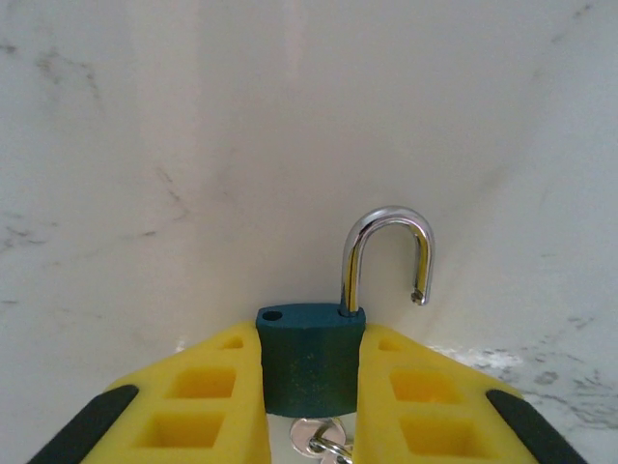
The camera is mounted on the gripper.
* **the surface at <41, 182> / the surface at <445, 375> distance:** 9.5cm
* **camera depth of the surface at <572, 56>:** 7.9cm
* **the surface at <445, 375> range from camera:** 7.1cm
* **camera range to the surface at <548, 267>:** 9.1cm
